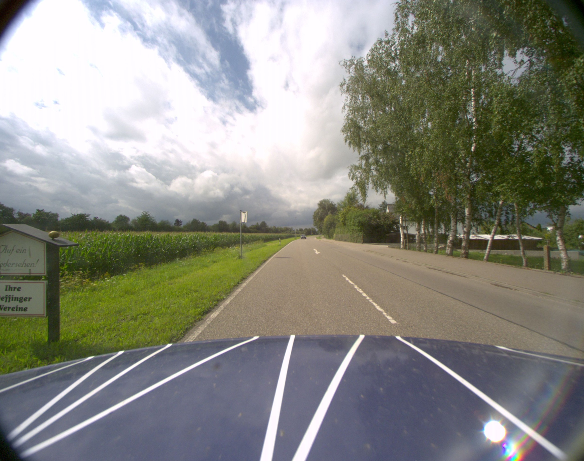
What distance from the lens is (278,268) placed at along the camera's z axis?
931cm

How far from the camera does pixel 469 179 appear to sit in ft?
32.0

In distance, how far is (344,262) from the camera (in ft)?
36.1

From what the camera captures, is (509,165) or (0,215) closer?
(509,165)

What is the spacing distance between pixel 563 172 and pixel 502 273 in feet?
11.3

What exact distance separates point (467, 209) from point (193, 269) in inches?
510

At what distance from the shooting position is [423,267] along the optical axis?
879 centimetres

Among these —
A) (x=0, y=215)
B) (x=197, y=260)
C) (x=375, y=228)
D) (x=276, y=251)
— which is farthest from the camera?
(x=0, y=215)

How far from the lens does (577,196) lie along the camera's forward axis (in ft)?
22.8

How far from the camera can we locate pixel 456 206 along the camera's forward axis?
36.3 ft

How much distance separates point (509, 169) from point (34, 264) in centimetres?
1192

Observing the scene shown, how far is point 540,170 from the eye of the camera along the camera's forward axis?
6.38 meters

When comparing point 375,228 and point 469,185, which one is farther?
point 375,228

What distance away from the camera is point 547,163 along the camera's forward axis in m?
6.45

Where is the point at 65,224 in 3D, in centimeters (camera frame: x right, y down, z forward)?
(-8679, -331, 7835)

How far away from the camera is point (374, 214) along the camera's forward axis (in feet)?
84.8

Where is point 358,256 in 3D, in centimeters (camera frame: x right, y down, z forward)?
(428, 155, 1344)

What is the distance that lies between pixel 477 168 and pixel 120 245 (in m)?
17.6

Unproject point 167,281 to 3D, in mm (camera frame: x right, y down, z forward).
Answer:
(-4553, 1775, 7464)

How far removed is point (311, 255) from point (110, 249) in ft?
35.5

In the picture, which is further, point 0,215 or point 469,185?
point 0,215

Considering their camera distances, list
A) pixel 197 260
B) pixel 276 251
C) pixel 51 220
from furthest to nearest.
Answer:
pixel 51 220
pixel 276 251
pixel 197 260

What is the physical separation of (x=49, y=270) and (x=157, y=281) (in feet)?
16.0
